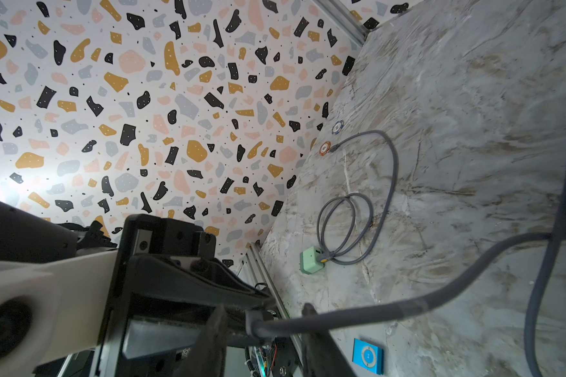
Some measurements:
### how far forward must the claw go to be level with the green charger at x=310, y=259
27.1 cm

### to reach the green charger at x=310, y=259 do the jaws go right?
Yes

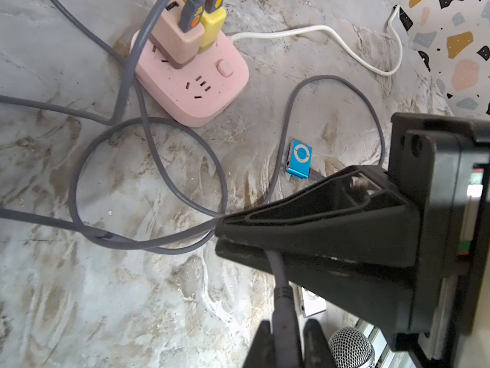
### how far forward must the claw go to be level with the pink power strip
22.8 cm

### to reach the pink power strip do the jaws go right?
No

